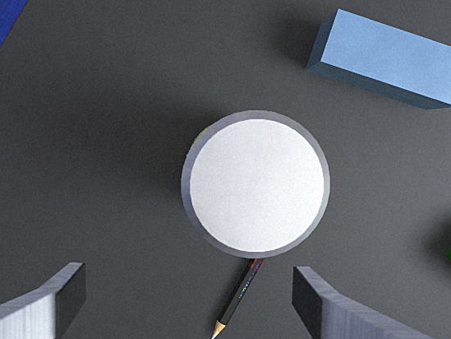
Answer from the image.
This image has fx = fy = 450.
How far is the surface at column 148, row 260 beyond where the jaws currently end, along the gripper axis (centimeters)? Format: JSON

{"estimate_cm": 16.3}

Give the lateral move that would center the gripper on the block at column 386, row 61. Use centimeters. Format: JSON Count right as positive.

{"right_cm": 11.9}

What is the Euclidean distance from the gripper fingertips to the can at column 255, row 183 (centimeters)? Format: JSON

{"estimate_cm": 5.8}

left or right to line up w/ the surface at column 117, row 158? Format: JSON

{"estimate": "left"}

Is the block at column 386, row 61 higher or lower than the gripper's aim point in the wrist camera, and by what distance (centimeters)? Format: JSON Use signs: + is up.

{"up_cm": 9.7}

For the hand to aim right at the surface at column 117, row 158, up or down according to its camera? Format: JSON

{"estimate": "up"}

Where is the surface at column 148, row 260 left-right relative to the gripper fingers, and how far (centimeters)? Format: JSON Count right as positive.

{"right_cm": -3.1}

